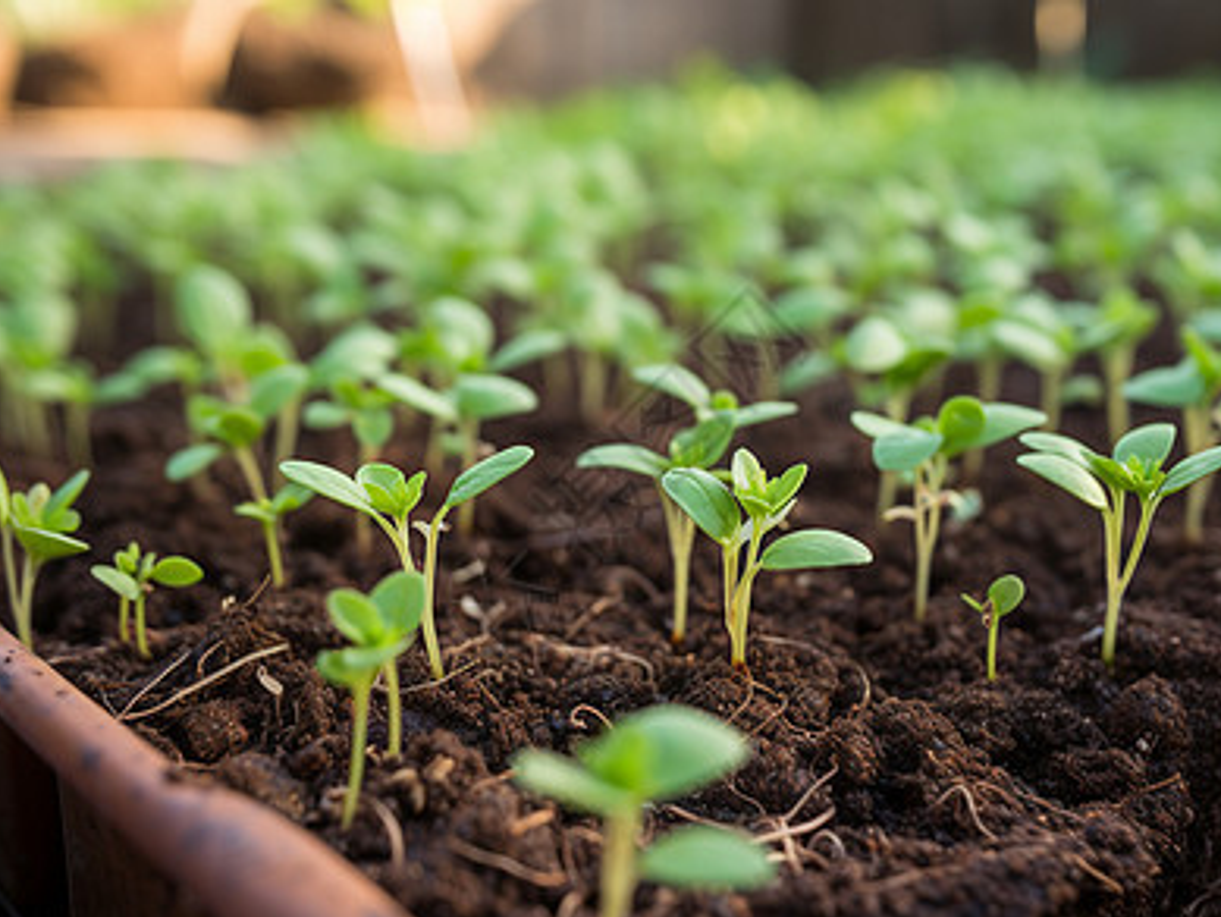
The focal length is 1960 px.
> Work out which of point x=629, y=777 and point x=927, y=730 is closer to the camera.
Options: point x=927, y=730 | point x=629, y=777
point x=629, y=777
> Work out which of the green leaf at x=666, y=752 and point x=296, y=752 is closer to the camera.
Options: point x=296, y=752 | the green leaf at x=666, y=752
the green leaf at x=666, y=752
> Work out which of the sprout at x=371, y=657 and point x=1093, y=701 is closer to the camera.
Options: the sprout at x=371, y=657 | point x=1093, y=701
the sprout at x=371, y=657
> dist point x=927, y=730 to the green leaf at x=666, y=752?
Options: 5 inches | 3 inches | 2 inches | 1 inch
5 inches
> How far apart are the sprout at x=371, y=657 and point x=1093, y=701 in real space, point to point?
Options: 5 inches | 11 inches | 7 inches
7 inches
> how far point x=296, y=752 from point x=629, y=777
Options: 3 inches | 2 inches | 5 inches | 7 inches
5 inches
